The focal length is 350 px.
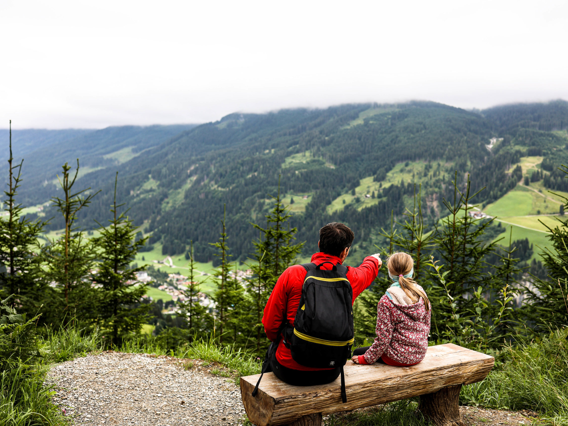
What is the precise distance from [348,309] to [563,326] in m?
4.58

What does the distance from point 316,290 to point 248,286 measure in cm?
813

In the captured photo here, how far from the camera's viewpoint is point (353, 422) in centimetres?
378

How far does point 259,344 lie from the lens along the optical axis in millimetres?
10076

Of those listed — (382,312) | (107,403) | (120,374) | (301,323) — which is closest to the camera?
(301,323)

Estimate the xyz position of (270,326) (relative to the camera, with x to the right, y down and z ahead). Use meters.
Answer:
(-0.12, 1.05, 3.22)

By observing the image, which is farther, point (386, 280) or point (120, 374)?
point (386, 280)

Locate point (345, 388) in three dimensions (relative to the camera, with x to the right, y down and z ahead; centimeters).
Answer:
(56, 161, 317)

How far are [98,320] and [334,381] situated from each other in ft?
23.1

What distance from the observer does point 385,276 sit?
7.75 metres

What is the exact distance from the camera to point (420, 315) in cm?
365

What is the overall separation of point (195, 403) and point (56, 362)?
2.39 metres

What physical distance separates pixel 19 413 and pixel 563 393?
5663mm

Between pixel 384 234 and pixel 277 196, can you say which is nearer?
pixel 384 234

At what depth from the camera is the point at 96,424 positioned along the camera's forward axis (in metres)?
3.94

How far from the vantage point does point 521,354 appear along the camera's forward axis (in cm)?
471

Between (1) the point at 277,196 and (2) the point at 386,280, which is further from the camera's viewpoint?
(1) the point at 277,196

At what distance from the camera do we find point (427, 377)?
3.59 m

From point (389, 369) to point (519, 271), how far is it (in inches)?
194

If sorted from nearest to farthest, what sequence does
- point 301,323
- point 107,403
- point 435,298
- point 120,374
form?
point 301,323 → point 107,403 → point 120,374 → point 435,298

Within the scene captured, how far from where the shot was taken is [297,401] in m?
3.03

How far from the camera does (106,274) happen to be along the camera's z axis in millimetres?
9007

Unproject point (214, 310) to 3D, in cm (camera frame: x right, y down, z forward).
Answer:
(-258, 365, 1301)
